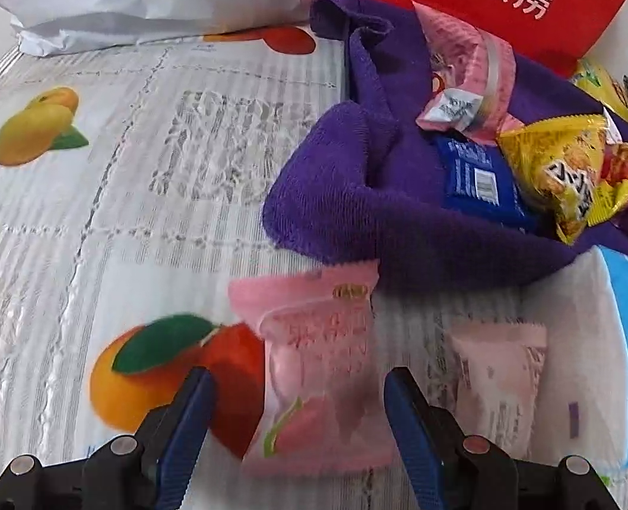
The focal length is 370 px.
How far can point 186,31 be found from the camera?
8.53 inches

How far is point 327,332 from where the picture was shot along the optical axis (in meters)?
0.114

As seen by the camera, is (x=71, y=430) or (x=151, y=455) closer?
(x=151, y=455)

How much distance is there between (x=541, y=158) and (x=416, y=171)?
0.213 feet

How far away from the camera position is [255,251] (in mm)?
147

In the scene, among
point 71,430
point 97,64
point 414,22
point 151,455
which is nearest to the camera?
point 151,455

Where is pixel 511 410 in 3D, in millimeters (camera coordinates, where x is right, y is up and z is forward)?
(73, -56, 111)

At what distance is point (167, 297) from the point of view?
0.427ft

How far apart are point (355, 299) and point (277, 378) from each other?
3.7 cm

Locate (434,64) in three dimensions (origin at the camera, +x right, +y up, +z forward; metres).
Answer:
(0.076, 0.121, 0.199)

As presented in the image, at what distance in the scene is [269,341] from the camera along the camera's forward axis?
11.1 cm

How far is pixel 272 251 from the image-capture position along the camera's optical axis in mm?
148

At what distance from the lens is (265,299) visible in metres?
0.114

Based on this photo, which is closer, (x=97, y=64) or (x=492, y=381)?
(x=492, y=381)

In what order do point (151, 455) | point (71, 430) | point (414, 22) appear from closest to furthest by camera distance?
point (151, 455), point (71, 430), point (414, 22)

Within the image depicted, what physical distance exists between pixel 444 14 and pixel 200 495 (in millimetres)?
255

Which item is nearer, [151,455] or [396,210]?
[151,455]

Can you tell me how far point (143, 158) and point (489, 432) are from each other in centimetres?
18.9

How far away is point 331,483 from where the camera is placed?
109 mm

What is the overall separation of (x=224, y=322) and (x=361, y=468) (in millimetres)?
72

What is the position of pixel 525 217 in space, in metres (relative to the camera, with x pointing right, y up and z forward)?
(0.105, 0.020, 0.159)

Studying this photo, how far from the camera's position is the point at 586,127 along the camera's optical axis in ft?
0.488

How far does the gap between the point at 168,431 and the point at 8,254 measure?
0.404ft
